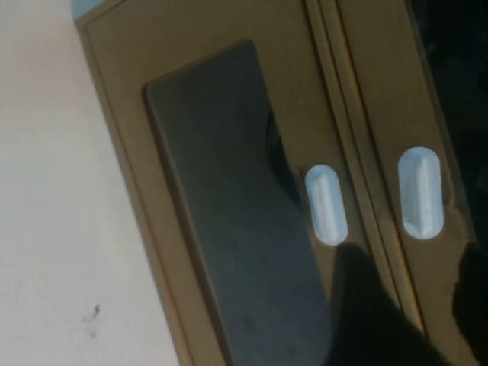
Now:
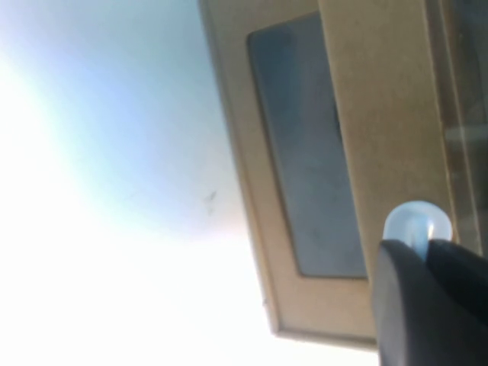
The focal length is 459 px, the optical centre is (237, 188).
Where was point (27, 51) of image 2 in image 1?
out of view
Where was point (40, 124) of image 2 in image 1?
out of view
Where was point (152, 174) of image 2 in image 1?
out of view
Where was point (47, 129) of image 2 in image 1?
out of view
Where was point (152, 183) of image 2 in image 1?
out of view
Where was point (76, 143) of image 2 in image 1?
out of view
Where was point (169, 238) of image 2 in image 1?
out of view
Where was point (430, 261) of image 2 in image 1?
on the gripper
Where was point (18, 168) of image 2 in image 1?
out of view
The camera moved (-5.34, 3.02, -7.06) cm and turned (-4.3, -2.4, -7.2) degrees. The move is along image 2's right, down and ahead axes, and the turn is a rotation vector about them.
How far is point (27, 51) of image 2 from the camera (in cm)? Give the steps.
Match in image 1: out of view, so can't triangulate
Estimated depth ≈ 22.3 cm
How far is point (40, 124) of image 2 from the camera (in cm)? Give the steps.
Match in image 1: out of view, so can't triangulate
Estimated depth ≈ 22.5 cm
